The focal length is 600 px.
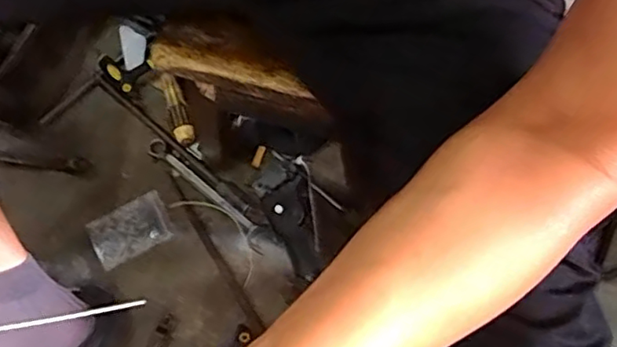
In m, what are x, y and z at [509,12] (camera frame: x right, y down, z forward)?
(0.135, -0.109, 0.402)

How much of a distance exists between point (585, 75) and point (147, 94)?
2.126ft

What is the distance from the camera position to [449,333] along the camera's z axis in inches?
11.54

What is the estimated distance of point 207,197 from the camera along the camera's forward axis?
2.504ft

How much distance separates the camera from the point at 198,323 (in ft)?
2.37

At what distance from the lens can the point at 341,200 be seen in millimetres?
729

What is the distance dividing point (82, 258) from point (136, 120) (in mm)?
193

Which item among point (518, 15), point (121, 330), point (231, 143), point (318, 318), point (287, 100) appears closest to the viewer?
point (318, 318)

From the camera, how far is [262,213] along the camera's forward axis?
748 millimetres

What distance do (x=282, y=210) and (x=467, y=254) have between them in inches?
17.85

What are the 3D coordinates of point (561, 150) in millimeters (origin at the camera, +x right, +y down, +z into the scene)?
(126, -12, 297)

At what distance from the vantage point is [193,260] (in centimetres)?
73.0

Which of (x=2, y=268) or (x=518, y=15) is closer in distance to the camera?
(x=518, y=15)

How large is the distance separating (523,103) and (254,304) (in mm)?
467

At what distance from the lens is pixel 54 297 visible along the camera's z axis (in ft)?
2.02

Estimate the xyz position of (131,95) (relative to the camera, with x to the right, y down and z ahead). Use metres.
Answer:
(-0.242, -0.107, 0.818)

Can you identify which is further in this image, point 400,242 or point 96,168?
point 96,168

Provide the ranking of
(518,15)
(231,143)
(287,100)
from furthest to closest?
(231,143), (287,100), (518,15)

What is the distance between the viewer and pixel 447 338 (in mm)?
294

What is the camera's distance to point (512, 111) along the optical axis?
0.32m

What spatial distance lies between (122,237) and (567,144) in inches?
22.97

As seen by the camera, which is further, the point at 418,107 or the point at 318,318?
the point at 418,107

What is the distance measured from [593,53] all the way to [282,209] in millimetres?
486
